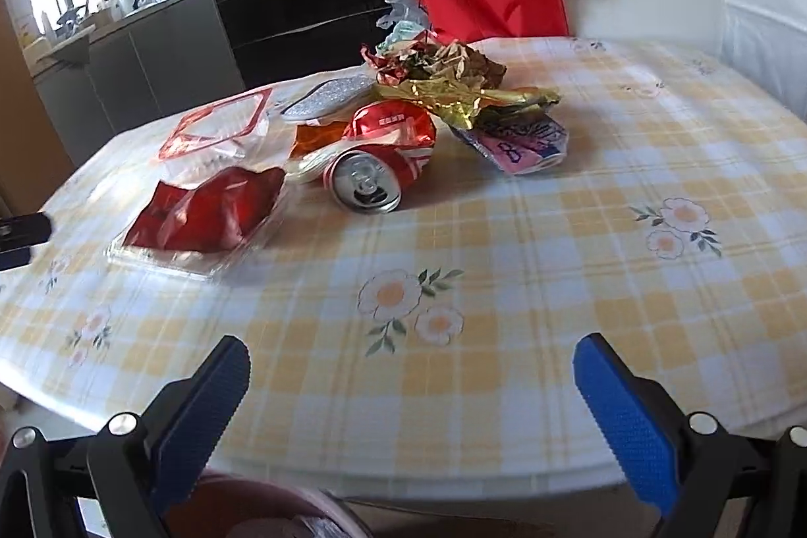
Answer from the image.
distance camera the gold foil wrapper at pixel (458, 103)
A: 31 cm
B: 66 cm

A

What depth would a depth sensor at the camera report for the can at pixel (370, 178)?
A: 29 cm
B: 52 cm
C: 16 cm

A

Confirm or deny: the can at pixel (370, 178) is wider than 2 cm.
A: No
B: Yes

B

